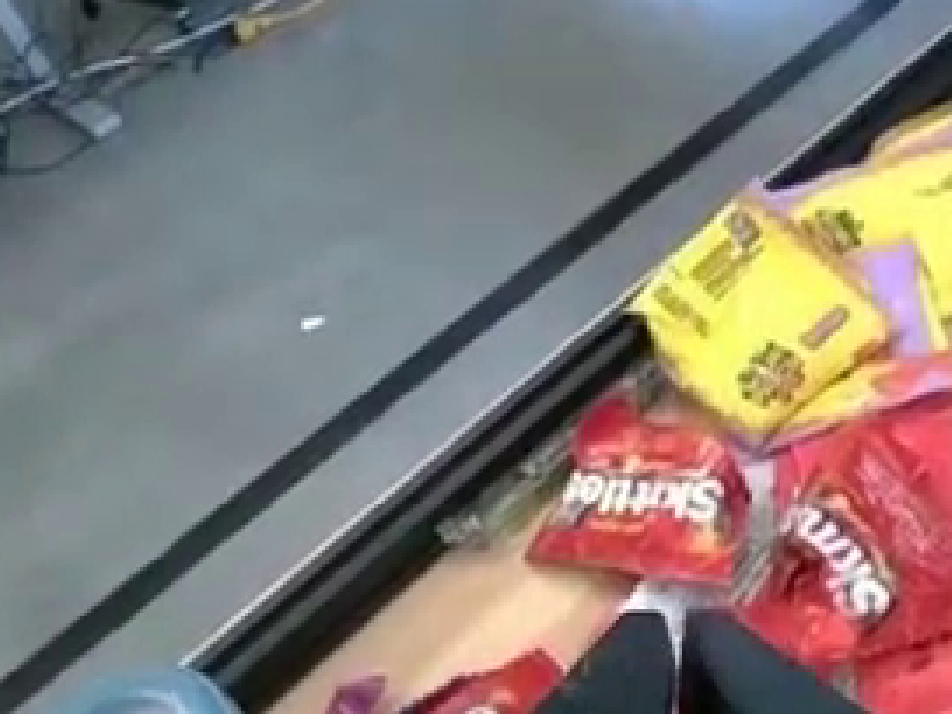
> If the image centre were the origin and the x-axis pointed right, would the yellow candy pack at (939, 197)'s x value be positive or negative?
A) negative
B) positive
B
> If a cursor moved straight across the picture from left to right, would it pass the yellow packet at (761, 316) before the yellow candy pack?
A) yes
B) no
A
> The yellow packet at (761, 316) should sit in the middle of the final image. Adding canvas is not allowed, only trimming: which side, right or left?
A) left
B) right
A
